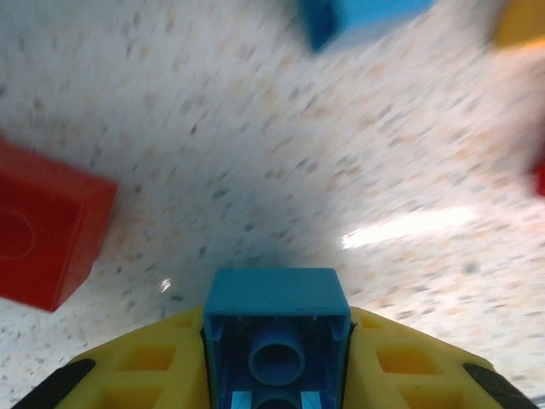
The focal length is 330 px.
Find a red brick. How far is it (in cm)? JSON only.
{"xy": [42, 230], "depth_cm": 7.8}
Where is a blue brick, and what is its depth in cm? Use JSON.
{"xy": [277, 298], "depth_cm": 7.5}
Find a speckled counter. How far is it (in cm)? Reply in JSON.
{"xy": [281, 170], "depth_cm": 10.0}
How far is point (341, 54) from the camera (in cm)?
9.3
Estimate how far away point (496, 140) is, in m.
0.102
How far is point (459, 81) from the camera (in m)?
0.097
